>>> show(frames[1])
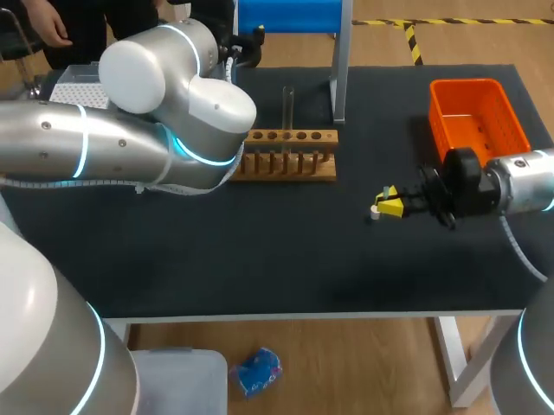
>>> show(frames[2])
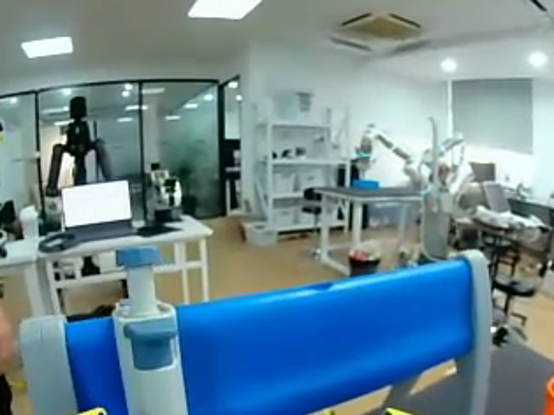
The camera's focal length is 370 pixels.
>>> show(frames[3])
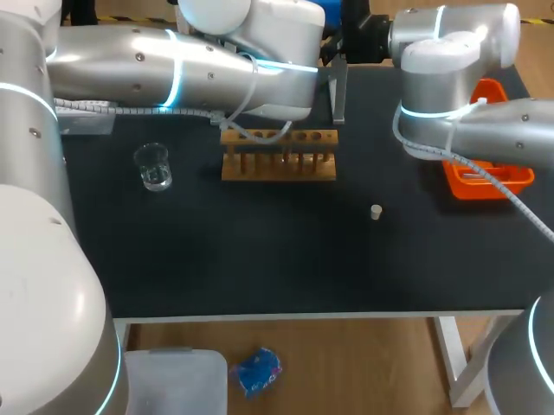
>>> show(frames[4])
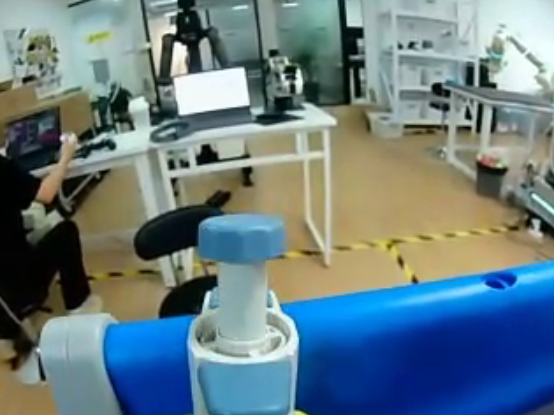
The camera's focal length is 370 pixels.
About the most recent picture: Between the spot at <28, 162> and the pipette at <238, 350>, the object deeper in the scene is the spot at <28, 162>.
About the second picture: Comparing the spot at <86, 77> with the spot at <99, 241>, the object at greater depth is the spot at <86, 77>.
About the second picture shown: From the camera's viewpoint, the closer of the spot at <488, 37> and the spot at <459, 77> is the spot at <488, 37>.
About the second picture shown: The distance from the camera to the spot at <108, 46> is 4.2 meters.
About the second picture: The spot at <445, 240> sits 2.7 meters from the camera.
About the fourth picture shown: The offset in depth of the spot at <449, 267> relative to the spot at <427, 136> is -2.2 meters.
